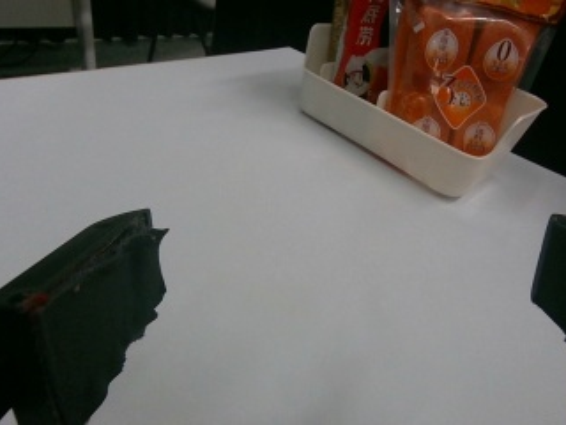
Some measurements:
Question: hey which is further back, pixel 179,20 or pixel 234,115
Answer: pixel 179,20

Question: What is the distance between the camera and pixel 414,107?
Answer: 35.6 centimetres

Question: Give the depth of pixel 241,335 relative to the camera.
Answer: 20.3 centimetres

